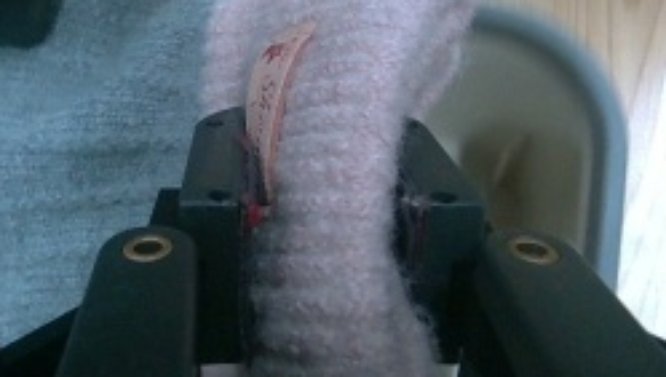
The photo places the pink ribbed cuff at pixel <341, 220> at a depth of eight centimetres.
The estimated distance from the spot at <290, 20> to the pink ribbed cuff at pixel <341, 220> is four centimetres.
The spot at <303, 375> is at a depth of eight centimetres.
